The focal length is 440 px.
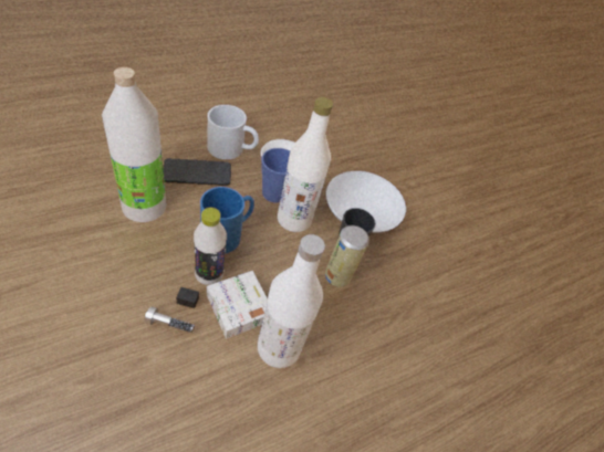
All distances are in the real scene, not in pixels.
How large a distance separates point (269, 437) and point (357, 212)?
1.411 ft

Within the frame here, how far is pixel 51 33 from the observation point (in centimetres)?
123.2

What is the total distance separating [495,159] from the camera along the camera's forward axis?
1.219 m

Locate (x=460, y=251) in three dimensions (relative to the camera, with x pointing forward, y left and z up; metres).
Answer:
(0.980, -0.353, -0.057)

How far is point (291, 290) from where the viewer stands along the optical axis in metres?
0.581

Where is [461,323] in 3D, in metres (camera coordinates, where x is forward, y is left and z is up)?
(0.861, -0.312, -0.190)

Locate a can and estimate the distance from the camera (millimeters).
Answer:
(346, 255), 781 millimeters

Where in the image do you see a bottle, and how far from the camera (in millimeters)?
[306,171], 797 millimeters

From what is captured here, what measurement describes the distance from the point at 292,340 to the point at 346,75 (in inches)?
37.96

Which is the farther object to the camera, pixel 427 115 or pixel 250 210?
pixel 427 115

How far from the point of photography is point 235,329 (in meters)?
0.742

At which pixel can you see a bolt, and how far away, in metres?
(166,321), 0.732 metres

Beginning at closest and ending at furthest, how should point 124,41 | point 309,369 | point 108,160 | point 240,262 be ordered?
point 309,369
point 240,262
point 108,160
point 124,41

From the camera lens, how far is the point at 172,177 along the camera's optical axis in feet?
3.138

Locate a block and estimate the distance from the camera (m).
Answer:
[187, 297], 0.764 m

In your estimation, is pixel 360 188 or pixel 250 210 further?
pixel 360 188

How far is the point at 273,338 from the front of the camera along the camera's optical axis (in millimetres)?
666

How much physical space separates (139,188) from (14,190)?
28.7cm

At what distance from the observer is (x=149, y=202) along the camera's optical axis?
2.764ft

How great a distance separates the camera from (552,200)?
3.772ft

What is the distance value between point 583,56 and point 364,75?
1.011 metres
